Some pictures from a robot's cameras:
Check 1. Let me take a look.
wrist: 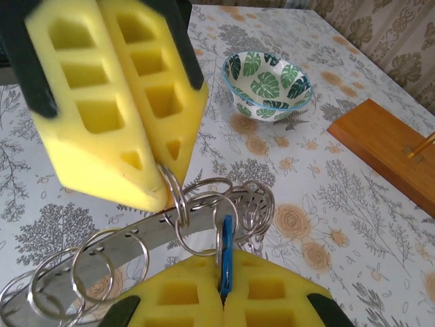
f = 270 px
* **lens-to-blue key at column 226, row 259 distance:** 8 cm
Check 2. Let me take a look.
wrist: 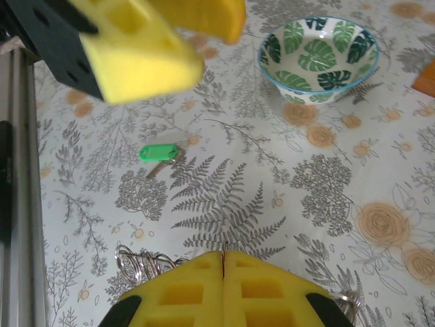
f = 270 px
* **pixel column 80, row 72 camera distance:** 9 cm
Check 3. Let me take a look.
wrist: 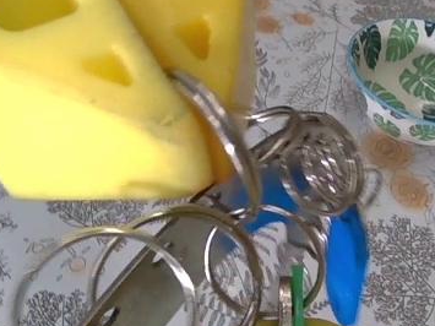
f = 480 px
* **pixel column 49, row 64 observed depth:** 6 cm
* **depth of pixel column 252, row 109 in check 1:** 32 cm
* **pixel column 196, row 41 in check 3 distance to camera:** 7 cm
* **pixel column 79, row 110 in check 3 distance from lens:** 6 cm
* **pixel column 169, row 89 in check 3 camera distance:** 6 cm
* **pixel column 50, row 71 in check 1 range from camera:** 7 cm
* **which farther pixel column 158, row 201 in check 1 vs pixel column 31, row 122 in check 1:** pixel column 31, row 122 in check 1
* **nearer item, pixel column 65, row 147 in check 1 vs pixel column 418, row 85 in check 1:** pixel column 65, row 147 in check 1
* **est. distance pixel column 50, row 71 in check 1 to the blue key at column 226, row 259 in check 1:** 7 cm
